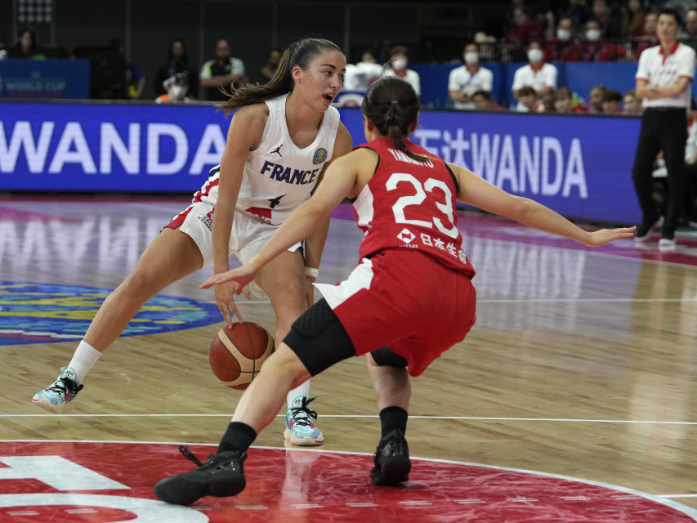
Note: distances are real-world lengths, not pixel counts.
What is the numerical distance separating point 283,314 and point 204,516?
4.77ft

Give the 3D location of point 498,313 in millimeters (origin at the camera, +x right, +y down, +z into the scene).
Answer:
(1082, 373, 9868)

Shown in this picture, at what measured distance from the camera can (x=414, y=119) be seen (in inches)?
197

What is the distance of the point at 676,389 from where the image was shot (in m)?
7.18

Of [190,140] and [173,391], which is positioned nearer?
[173,391]

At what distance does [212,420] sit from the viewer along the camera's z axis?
611 cm

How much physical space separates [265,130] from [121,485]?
5.63 ft

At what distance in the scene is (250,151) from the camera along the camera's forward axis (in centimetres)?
583

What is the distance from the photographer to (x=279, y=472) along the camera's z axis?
5111mm

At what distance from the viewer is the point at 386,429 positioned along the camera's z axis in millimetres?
5056

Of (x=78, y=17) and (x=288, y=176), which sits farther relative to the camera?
(x=78, y=17)

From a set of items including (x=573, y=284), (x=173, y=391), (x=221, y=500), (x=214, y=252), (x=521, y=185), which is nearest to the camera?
(x=221, y=500)

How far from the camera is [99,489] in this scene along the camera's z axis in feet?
15.6

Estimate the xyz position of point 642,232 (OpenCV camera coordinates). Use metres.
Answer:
(3.24, -0.32, 15.13)

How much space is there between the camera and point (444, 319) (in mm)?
4749

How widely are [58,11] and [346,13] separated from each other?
6.62 metres

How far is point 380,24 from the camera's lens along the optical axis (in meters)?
32.3

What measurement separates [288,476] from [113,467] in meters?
0.66

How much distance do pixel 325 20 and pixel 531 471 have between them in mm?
27449

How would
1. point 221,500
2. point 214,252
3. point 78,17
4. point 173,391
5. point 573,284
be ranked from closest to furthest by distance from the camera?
point 221,500
point 214,252
point 173,391
point 573,284
point 78,17

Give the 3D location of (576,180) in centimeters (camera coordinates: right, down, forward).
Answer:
(277, -99, 1668)

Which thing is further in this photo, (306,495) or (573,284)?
(573,284)

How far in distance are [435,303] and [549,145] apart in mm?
12608
